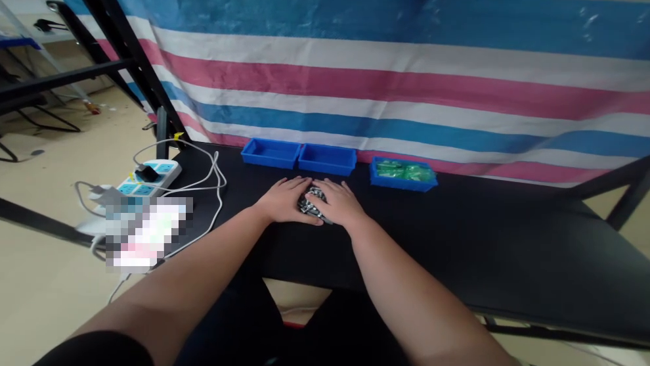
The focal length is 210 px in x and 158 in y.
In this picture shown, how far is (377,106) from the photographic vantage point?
1.434 feet

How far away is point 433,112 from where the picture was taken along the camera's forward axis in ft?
1.461

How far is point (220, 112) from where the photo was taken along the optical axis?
462 millimetres

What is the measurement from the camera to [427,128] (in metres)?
0.487

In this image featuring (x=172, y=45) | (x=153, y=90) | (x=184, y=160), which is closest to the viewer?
(x=172, y=45)

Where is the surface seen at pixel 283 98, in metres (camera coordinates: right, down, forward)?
(-0.091, -0.244, 0.416)

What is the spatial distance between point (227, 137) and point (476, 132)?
646mm

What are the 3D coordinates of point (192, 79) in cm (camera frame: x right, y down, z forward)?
(-28.8, -29.6, 38.0)

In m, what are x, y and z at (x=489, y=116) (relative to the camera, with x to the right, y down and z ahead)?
(0.330, -0.180, 0.439)

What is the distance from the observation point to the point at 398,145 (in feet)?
1.807

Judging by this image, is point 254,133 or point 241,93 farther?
point 254,133

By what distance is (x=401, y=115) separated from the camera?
0.456m

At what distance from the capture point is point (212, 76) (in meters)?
0.366

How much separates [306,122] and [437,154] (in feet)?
1.169

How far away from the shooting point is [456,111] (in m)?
0.438

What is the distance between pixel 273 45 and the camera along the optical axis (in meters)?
0.308

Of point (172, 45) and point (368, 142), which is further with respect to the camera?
point (368, 142)

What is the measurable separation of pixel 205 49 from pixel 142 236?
0.462m

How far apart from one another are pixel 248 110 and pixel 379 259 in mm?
486

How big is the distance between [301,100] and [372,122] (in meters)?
0.181

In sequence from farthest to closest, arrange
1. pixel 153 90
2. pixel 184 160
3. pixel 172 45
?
1. pixel 184 160
2. pixel 153 90
3. pixel 172 45

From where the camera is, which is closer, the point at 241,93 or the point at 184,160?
the point at 241,93

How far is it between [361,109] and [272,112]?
0.209 metres
